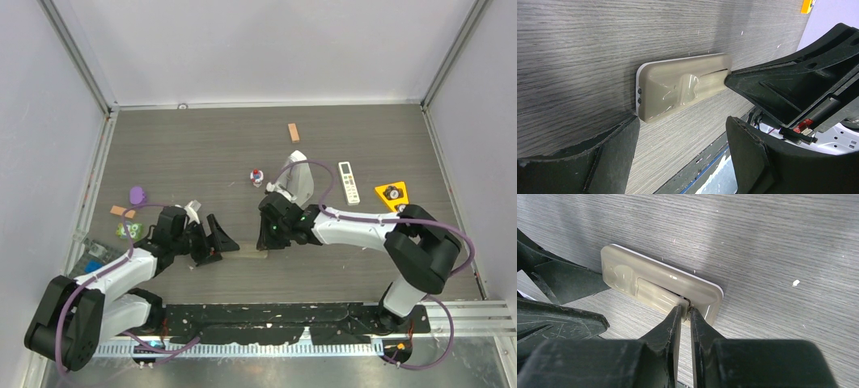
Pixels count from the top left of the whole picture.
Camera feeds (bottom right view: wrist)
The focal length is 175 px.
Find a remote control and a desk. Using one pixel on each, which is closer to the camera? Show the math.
Remote control: at (649, 270), depth ≈ 16.0 cm
Desk: at (758, 242), depth ≈ 12.6 cm
Compare the depths: 12.6 < 16.0
Closer to the camera: desk
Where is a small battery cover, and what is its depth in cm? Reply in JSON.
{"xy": [656, 292], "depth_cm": 16.1}
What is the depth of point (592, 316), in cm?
13.7
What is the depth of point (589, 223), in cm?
19.1
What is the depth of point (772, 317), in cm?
14.6
